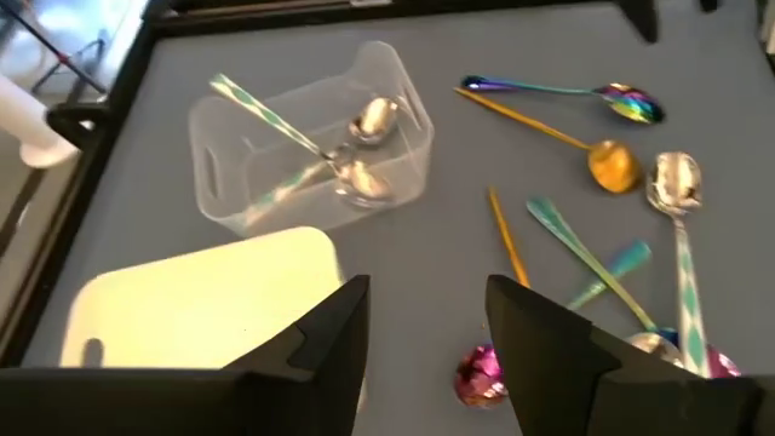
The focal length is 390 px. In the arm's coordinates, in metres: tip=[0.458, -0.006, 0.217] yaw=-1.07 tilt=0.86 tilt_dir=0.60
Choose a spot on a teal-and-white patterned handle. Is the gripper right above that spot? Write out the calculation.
Teal-and-white patterned handle: pixel (222, 84)
Where the gripper would land: (439, 384)
Error right in the picture ≈ -0.187 m
Error up in the picture ≈ 0.256 m
Picture right, in the arm's axes = (cos(yaw), sin(yaw)) = (cos(-1.07), sin(-1.07)) = (0.480, -0.877)
Picture up, in the arm's axes = (-sin(yaw), cos(yaw)) = (0.877, 0.480)
Move = error right × picture right + error up × picture up = -0.187 × (0.480, -0.877) + 0.256 × (0.877, 0.480) = (0.135, 0.287) m
New position = tip + move = (0.458, -0.006) + (0.135, 0.287) = (0.593, 0.281) m
Distance to move = √(0.135² + 0.287²) = 0.317 m
Lined up (within 0.02 m)? 0.317 ≥ 0.02, so no
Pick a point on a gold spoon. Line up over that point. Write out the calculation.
Gold spoon: pixel (612, 161)
Where the gripper would land: (439, 384)
Error right in the picture ≈ 0.168 m
Error up in the picture ≈ 0.185 m
Picture right, in the arm's axes = (cos(yaw), sin(yaw)) = (cos(-1.07), sin(-1.07)) = (0.480, -0.877)
Picture up, in the arm's axes = (-sin(yaw), cos(yaw)) = (0.877, 0.480)
Move = error right × picture right + error up × picture up = 0.168 × (0.480, -0.877) + 0.185 × (0.877, 0.480) = (0.243, -0.059) m
New position = tip + move = (0.458, -0.006) + (0.243, -0.059) = (0.701, -0.065) m
Distance to move = √(0.243² + (-0.059)²) = 0.250 m
Already lined up (within 0.02 m)? 0.250 ≥ 0.02, so no
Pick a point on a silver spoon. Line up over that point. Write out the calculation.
Silver spoon: pixel (673, 185)
Where the gripper would land: (439, 384)
Error right in the picture ≈ 0.211 m
Error up in the picture ≈ 0.154 m
Picture right, in the arm's axes = (cos(yaw), sin(yaw)) = (cos(-1.07), sin(-1.07)) = (0.480, -0.877)
Picture up, in the arm's axes = (-sin(yaw), cos(yaw)) = (0.877, 0.480)
Move = error right × picture right + error up × picture up = 0.211 × (0.480, -0.877) + 0.154 × (0.877, 0.480) = (0.236, -0.111) m
New position = tip + move = (0.458, -0.006) + (0.236, -0.111) = (0.694, -0.117) m
Distance to move = √(0.236² + (-0.111)²) = 0.261 m
Already lined up (within 0.02 m)? 0.261 ≥ 0.02, so no
